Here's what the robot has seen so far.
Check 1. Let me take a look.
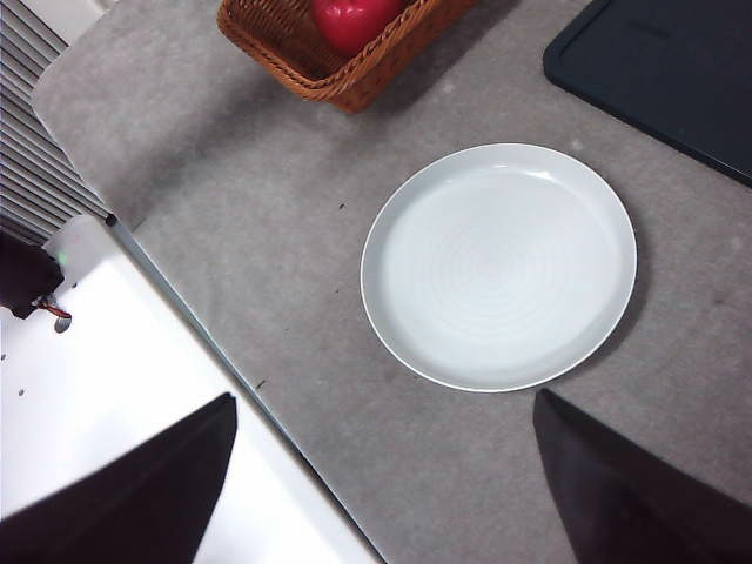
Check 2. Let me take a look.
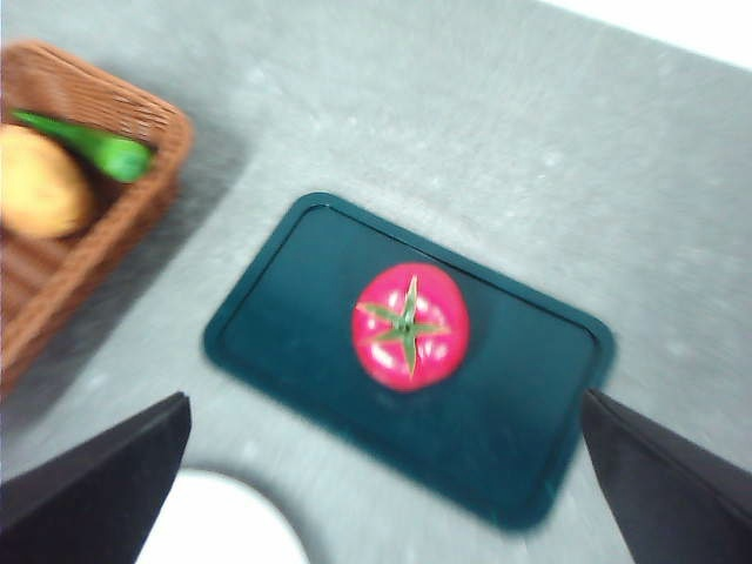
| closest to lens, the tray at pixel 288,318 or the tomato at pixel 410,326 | The tomato |
